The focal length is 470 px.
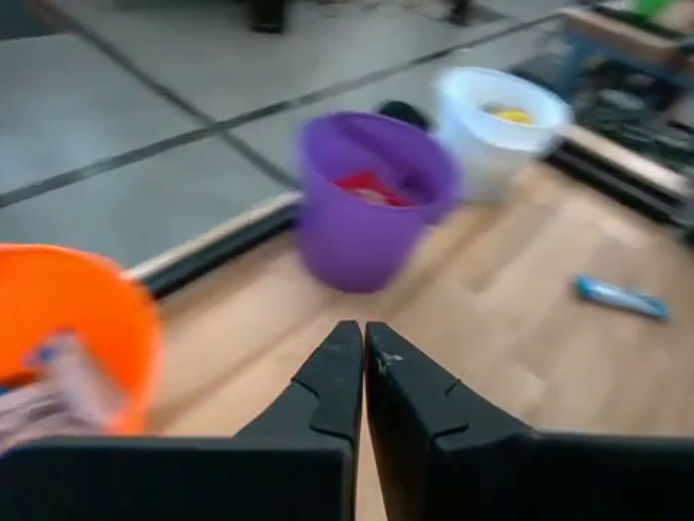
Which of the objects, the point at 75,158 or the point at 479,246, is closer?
the point at 479,246

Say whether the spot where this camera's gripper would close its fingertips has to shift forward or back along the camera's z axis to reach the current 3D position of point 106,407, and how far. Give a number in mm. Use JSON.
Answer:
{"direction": "forward", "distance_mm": 149}

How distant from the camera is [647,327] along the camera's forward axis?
19.48 inches

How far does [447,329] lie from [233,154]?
1815 mm

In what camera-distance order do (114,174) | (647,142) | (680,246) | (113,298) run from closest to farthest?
(113,298) → (680,246) → (114,174) → (647,142)

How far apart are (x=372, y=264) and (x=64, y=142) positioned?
1.950 m

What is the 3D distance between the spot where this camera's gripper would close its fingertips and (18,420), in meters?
0.257

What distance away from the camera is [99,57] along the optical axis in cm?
246.8

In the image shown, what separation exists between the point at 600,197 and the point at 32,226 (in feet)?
5.373

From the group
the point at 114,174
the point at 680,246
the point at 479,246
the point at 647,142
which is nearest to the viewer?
the point at 479,246

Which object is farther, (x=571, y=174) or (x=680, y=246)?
(x=571, y=174)

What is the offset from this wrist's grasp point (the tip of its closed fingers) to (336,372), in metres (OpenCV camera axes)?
(-0.006, -0.002, -0.034)

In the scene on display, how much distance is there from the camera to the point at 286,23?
3.344 metres

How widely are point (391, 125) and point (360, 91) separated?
2533mm

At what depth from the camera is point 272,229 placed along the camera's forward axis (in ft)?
1.518

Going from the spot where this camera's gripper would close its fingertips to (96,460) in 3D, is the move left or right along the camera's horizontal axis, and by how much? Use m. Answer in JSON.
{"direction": "left", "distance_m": 0.023}

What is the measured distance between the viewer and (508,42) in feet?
13.315

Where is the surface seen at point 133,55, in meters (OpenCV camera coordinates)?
(-1.203, -1.153, 2.571)

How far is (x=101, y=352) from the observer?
0.281m

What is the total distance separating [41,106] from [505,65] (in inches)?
124.84

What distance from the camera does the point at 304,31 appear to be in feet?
11.077

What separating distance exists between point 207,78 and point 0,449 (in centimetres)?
260.5

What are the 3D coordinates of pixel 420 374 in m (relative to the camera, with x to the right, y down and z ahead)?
(0.012, 0.018, 0.076)

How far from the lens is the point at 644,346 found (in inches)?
18.61

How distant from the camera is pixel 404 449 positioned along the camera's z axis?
0.232 feet

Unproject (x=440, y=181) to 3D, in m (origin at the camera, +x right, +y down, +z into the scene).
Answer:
(0.085, -0.073, 0.438)

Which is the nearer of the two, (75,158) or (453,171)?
(453,171)
